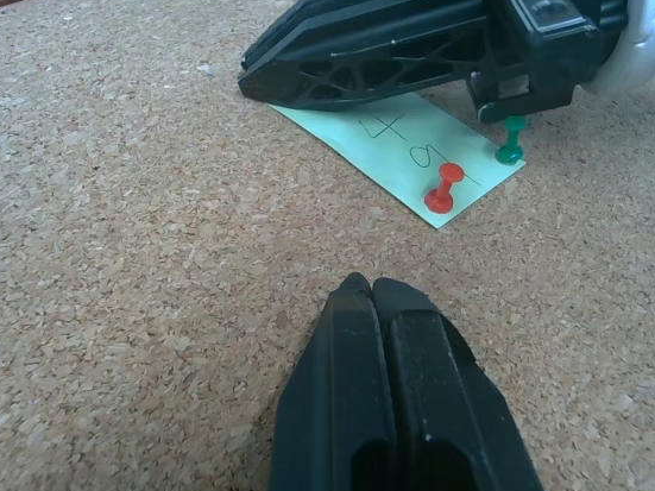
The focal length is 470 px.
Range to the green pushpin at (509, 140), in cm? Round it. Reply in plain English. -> Along the camera's viewing axis, the green pushpin at (509, 140) is 15 cm out.
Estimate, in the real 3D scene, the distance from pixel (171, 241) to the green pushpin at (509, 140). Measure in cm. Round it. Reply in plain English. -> Between pixel (171, 241) and the green pushpin at (509, 140), the distance is 11 cm.
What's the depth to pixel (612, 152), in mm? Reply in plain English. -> Measured from the camera, pixel (612, 152) is 164 mm away.
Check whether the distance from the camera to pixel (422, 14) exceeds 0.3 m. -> No.
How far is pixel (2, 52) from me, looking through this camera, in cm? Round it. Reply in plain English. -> In this image, the depth of pixel (2, 52) is roughly 15 cm.
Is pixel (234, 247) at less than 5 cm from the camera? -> No.
